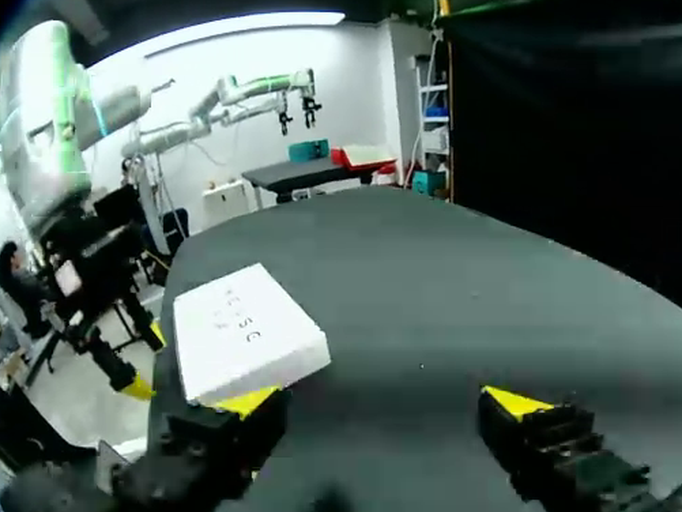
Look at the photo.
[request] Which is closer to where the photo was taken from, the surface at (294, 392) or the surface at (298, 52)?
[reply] The surface at (294, 392)
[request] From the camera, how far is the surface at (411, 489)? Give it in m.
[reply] 0.142 meters
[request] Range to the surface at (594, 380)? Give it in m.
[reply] 0.172 meters
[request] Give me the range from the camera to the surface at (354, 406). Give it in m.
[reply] 0.219 meters
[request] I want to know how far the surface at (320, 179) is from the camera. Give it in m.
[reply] 1.490 meters
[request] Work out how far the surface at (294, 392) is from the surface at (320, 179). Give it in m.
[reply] 1.360 meters
